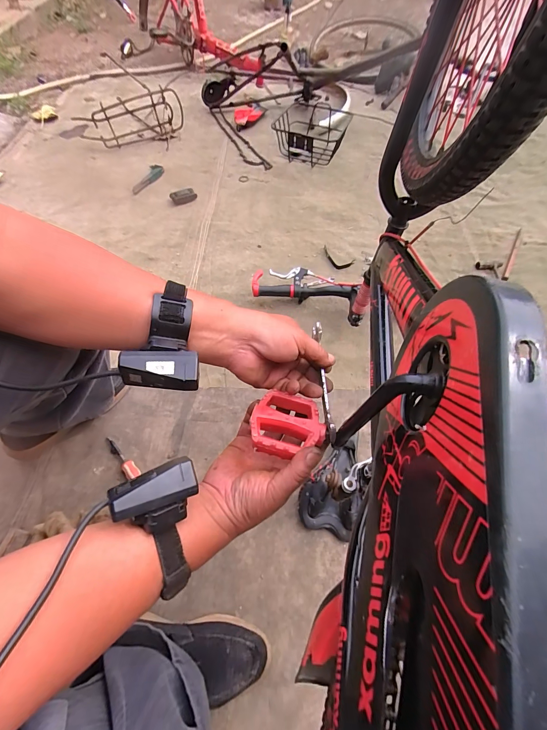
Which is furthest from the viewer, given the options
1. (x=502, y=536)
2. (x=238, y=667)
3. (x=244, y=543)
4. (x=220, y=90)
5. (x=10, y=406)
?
(x=220, y=90)

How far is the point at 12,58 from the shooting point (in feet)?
5.31

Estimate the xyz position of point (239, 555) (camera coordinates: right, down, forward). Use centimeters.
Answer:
(-6.4, 35.5, 58.6)

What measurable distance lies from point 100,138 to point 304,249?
996mm

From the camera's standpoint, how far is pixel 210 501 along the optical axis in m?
0.31

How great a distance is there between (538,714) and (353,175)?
1363mm

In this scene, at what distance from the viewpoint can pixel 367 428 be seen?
70.6 cm

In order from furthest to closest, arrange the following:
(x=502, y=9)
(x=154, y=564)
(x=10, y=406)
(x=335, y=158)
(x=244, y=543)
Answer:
(x=335, y=158), (x=244, y=543), (x=502, y=9), (x=10, y=406), (x=154, y=564)

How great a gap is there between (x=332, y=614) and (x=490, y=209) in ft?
4.01

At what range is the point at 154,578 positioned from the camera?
0.814 feet

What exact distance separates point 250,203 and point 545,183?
103.4 centimetres

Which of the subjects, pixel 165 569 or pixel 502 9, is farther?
pixel 502 9

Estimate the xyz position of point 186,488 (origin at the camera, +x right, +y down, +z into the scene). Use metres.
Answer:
(-0.076, 0.108, 0.273)

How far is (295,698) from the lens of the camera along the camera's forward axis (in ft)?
1.62

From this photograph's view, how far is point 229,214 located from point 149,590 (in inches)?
41.51

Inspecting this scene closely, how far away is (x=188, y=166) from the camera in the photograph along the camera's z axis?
1220mm

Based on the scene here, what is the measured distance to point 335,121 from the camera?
1.22 metres

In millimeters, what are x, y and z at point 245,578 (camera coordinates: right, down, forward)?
(-50, 388, 569)

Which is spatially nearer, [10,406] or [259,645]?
[10,406]

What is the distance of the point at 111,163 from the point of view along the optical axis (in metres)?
1.24

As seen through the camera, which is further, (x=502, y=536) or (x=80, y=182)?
(x=80, y=182)

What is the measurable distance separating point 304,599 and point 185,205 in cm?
117.3

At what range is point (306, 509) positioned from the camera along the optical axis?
23.41 inches
